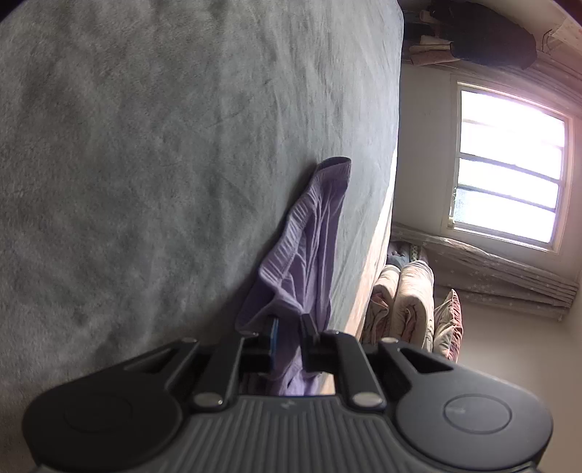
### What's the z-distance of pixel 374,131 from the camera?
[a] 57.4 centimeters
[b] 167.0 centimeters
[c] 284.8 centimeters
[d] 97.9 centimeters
a

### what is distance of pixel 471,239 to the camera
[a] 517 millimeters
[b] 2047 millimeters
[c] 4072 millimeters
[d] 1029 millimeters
b

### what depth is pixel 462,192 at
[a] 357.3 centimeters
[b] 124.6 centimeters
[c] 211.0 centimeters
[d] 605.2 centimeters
c

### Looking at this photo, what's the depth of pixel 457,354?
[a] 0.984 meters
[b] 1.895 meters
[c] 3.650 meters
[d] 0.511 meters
a

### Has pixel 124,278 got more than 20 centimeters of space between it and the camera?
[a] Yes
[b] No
b

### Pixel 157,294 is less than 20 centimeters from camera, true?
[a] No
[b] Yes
b

